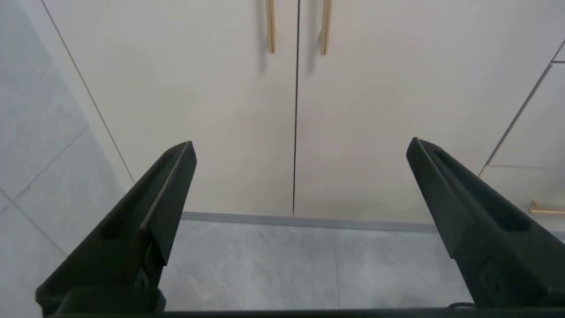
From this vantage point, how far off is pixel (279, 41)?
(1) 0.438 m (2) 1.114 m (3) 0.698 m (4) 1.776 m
(1)
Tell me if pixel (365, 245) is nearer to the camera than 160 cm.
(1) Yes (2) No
(1)
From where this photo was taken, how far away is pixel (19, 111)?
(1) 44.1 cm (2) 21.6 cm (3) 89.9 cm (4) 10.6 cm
(1)
